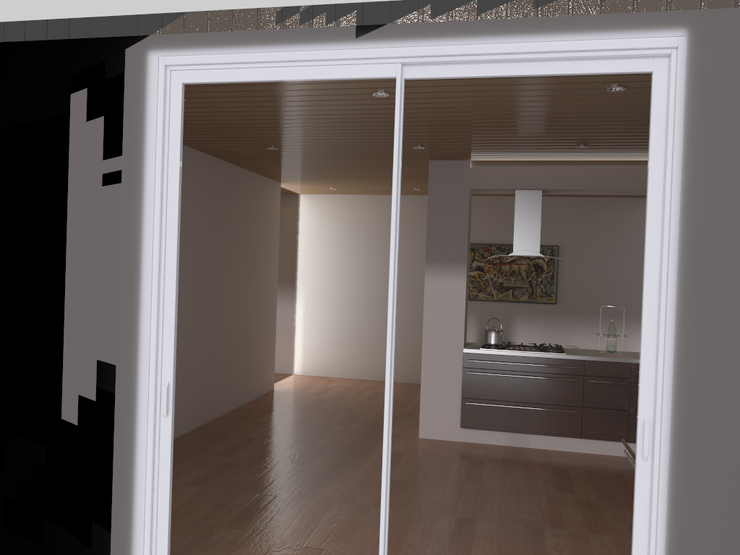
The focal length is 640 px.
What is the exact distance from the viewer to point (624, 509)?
4.53 meters

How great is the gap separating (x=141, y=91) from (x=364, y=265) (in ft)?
21.1

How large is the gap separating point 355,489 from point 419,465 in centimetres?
82

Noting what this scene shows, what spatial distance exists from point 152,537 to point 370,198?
6794mm

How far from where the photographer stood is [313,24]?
285cm

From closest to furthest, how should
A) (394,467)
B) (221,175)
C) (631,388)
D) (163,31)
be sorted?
(163,31) < (394,467) < (631,388) < (221,175)

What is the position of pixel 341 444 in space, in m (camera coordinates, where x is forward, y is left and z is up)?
(5.93, 0.26, -1.54)

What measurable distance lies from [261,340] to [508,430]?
3311 millimetres

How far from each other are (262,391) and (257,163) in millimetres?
2893

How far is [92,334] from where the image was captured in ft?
10.2

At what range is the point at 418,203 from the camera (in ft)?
30.1

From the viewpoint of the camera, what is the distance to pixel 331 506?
4373 millimetres

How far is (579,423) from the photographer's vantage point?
5848mm

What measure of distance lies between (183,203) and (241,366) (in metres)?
2.24

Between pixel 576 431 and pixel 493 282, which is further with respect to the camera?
pixel 493 282

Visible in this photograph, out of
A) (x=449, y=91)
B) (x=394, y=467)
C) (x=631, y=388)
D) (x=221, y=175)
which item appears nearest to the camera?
(x=449, y=91)

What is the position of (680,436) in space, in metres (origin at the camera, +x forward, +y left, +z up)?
(2.54, -1.23, -0.63)

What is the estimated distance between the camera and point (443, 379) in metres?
6.19

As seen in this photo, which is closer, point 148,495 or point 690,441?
point 690,441

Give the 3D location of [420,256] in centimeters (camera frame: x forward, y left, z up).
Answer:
(918, -73, 31)

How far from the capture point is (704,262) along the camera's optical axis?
2.52m

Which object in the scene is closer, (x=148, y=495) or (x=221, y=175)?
(x=148, y=495)

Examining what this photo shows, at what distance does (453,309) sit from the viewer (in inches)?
243
